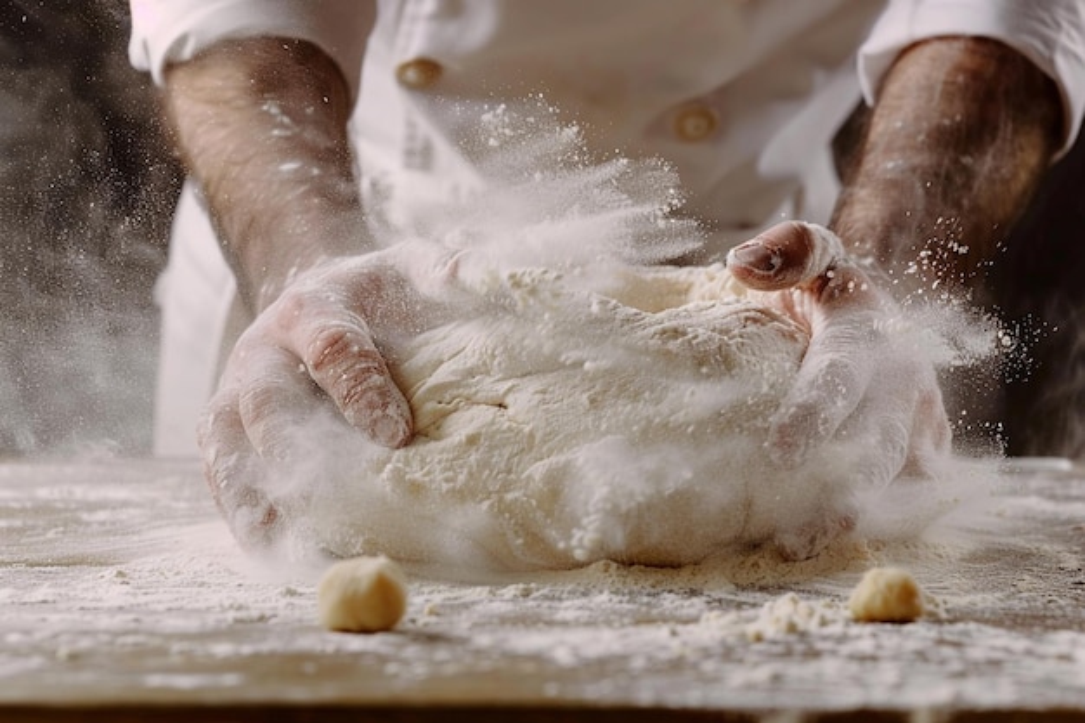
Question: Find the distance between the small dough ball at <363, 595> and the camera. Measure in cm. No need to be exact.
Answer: The small dough ball at <363, 595> sits about 64 centimetres away.

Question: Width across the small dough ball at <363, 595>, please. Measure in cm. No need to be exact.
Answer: Best guess: 3 centimetres.

